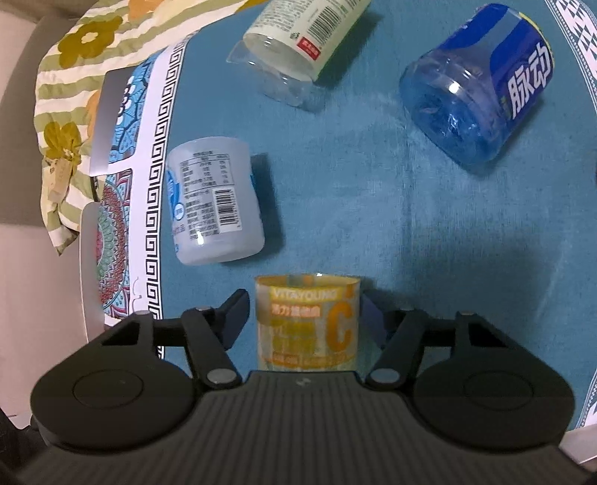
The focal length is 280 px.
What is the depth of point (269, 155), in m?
0.204
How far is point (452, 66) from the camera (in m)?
0.096
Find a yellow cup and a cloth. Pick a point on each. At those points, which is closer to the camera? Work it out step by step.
Yellow cup: at (308, 315), depth ≈ 11.2 cm
Cloth: at (116, 34), depth ≈ 68.5 cm
Depths: 11.2 < 68.5
Closer: yellow cup
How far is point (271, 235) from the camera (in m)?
0.199
